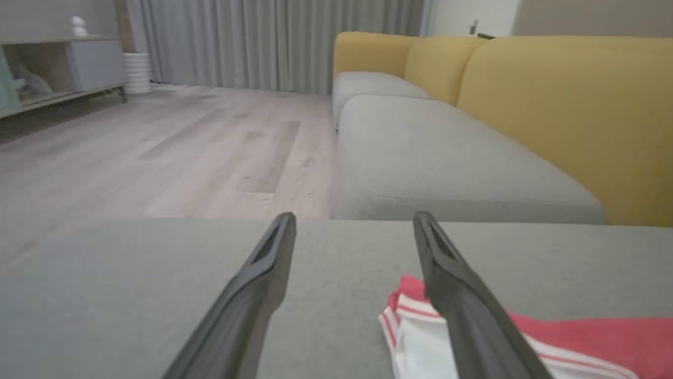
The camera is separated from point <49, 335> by 22.9 cm.
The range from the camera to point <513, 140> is 92.1 cm.
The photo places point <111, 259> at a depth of 31.6 cm.
